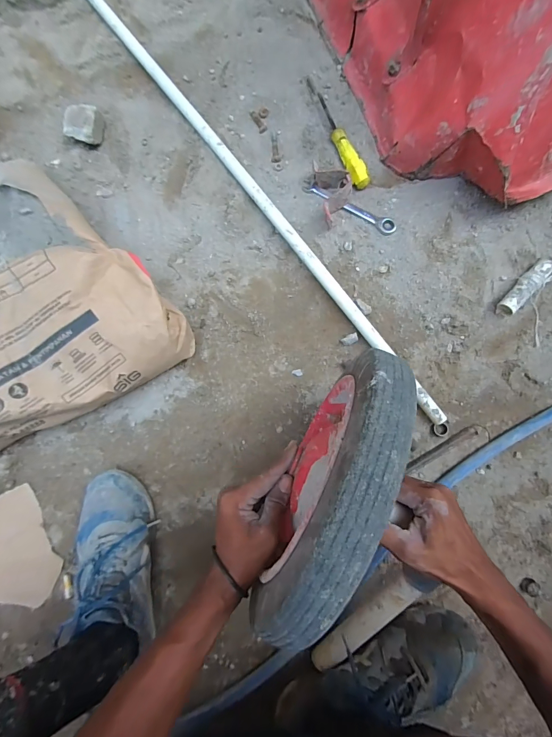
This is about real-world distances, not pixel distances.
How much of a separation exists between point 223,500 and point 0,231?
1.710 ft

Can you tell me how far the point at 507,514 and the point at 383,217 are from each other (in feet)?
1.598

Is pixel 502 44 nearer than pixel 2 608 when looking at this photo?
Yes

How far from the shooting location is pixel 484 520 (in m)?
0.503

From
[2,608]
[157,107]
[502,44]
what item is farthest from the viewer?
[157,107]

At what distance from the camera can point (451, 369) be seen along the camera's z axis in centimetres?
52.8

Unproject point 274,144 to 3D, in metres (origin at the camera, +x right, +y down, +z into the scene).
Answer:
(-0.002, -0.372, 0.569)

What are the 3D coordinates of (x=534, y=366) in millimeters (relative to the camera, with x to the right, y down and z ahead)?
(398, -3, 527)

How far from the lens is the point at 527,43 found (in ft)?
1.317

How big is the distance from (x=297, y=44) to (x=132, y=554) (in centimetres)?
84.1

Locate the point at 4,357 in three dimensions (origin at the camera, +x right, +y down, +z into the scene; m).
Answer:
(-0.331, -0.013, 0.416)

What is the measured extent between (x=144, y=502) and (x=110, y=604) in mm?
126

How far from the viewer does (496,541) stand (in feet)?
1.639

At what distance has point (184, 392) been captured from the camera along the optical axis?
537mm

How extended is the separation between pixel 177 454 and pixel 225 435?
0.079 metres

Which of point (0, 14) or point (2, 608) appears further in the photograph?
point (0, 14)

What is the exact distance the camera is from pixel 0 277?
1.384 ft

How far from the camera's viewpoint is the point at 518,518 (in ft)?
1.643

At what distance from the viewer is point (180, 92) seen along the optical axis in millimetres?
571

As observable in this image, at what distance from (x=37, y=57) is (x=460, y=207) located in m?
0.775

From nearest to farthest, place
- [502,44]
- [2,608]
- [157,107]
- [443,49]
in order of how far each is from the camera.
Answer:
[502,44]
[443,49]
[2,608]
[157,107]

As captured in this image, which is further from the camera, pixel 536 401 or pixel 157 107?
pixel 157 107

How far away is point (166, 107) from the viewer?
581mm
